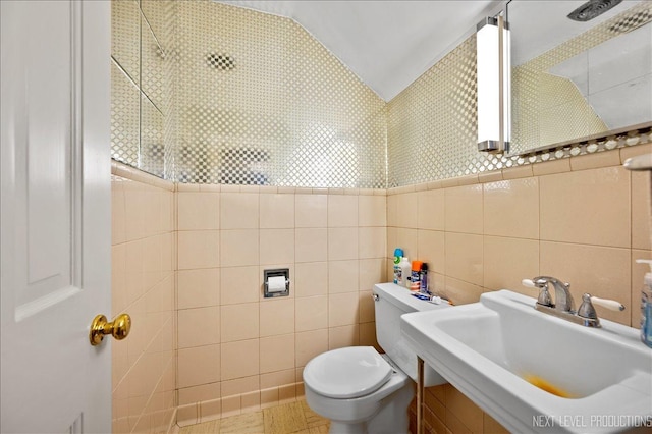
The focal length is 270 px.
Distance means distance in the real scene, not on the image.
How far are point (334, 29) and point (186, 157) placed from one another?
1.17 meters

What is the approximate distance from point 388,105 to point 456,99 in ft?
2.09

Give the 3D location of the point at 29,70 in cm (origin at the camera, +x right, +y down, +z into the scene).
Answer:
(-43, -21, 38)

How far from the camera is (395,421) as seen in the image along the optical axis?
132cm

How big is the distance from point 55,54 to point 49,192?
23cm

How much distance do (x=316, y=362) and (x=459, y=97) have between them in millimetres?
1521

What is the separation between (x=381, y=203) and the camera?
1857 millimetres

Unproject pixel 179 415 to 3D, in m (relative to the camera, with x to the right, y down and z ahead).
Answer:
(-0.81, 1.10, 1.48)

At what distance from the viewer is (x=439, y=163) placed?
1.44 meters

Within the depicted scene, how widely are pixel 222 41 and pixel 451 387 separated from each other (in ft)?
7.30

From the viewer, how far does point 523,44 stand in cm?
102

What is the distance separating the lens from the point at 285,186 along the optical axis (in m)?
1.66

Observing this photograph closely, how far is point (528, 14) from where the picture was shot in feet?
3.25

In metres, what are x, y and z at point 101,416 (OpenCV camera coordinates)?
(-0.47, 0.42, 0.56)

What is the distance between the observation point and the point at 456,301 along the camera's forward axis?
4.16 feet

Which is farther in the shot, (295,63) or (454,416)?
(295,63)

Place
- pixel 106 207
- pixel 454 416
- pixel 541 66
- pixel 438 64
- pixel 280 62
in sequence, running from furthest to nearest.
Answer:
pixel 280 62, pixel 438 64, pixel 454 416, pixel 541 66, pixel 106 207

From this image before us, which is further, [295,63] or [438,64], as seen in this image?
[295,63]

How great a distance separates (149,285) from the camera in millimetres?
1086

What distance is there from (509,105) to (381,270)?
46.3 inches

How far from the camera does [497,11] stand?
3.59ft

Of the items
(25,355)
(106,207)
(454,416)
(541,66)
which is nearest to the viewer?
(25,355)

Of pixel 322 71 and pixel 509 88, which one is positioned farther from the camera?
pixel 322 71
